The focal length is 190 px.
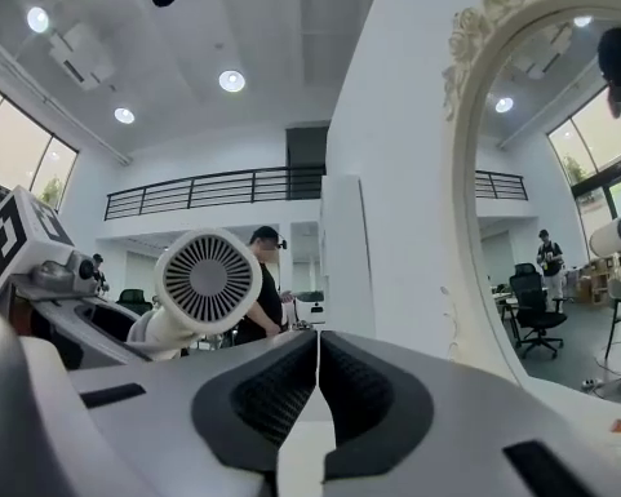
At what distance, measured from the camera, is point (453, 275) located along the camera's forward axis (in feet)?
1.119

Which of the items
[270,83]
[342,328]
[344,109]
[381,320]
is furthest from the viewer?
[270,83]

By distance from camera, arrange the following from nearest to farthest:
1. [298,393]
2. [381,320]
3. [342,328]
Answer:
1. [298,393]
2. [381,320]
3. [342,328]

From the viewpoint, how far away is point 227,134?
14.147 feet

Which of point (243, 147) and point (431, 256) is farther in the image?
point (243, 147)

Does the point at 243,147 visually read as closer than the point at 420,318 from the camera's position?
No

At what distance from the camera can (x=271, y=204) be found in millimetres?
3816

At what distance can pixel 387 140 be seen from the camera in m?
0.714

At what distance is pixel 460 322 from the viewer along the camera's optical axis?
328 millimetres

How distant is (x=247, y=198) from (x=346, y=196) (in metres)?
3.271

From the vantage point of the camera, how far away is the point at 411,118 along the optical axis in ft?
1.635

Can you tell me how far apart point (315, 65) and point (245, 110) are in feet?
6.437

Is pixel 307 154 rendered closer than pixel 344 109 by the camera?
No

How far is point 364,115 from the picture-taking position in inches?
39.48

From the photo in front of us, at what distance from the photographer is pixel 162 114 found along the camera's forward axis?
3625mm

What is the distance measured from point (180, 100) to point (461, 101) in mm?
5645

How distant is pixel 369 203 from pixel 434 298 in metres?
0.745

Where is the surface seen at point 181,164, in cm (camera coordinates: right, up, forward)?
(-328.7, 206.8, 421.1)

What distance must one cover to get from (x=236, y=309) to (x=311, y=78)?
530.5 centimetres

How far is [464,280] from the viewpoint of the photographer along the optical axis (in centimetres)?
31.5

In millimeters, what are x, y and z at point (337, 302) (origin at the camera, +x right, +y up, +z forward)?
(158, -323, 1127)

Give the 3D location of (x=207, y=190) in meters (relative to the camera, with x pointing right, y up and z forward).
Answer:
(-2.342, 1.285, 4.036)

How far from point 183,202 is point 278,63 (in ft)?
12.214
